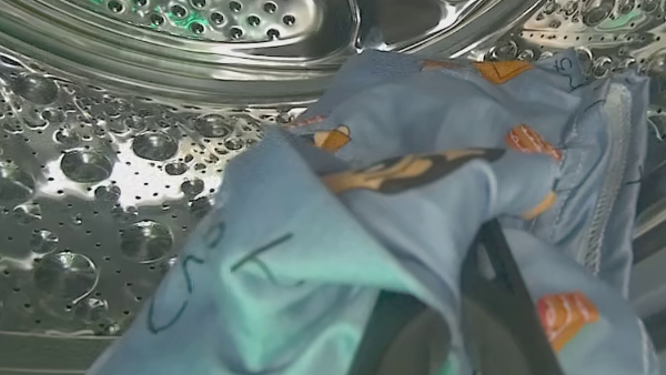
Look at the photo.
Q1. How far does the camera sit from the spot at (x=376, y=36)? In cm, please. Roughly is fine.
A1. About 37 centimeters

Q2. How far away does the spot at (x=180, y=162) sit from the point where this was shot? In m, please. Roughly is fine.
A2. About 0.35 meters

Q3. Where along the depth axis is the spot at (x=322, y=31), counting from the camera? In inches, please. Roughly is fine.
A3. About 15 inches

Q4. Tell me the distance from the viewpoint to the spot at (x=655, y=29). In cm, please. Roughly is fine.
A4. About 24 centimeters

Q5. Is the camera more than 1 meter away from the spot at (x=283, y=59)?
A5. No

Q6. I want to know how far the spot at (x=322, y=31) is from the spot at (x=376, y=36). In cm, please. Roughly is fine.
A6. About 4 centimeters

